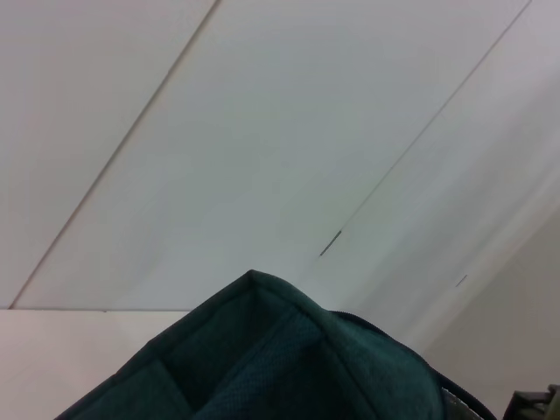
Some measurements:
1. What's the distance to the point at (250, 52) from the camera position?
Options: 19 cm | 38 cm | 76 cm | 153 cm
38 cm
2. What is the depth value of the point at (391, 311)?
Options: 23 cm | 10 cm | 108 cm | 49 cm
108 cm
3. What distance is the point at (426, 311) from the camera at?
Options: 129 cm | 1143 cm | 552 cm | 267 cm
129 cm
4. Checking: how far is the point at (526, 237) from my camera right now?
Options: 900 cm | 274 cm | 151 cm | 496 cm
151 cm
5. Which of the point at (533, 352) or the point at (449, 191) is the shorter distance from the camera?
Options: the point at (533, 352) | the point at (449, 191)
the point at (449, 191)
